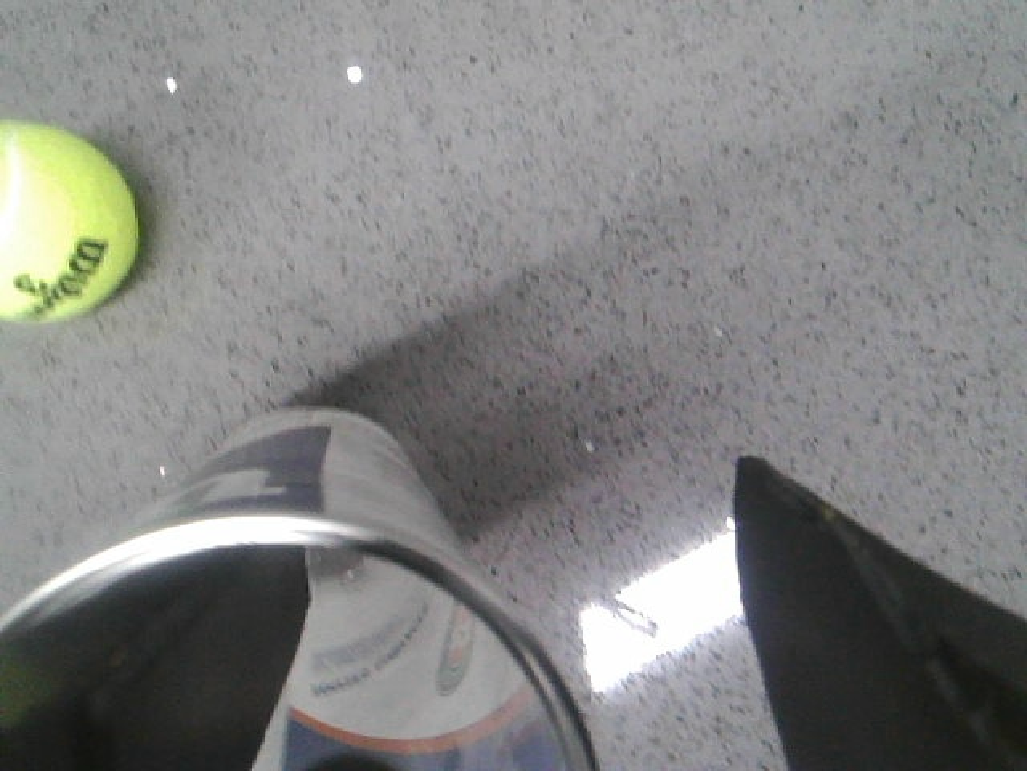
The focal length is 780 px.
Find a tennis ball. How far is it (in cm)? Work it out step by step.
Pixel: (69, 228)
Edge pixels: (69, 132), (69, 317)
Size in pixels = 317 - 132 = 185 px
Real size ≈ 6.4 cm
Depth = focal length × real size / size in pixels = 780 × 6.4 / 185 = 27.0 cm
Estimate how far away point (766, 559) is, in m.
0.108
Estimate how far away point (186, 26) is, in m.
0.329
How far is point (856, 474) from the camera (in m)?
0.290
